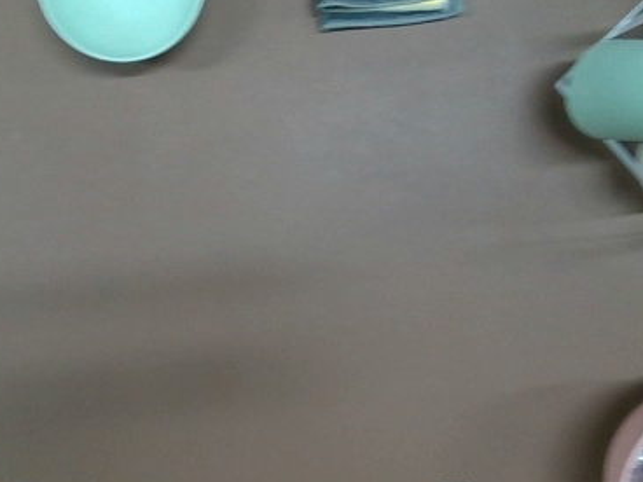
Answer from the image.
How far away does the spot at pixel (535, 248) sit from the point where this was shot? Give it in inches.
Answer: Approximately 24.1 in.
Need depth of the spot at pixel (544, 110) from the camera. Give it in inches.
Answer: Approximately 23.7 in.
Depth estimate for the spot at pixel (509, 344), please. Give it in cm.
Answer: Approximately 61.9 cm.
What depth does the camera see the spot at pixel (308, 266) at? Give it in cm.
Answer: Approximately 60.8 cm.
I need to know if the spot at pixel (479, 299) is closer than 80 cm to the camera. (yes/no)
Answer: Yes.
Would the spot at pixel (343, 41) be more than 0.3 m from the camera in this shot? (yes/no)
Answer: Yes.
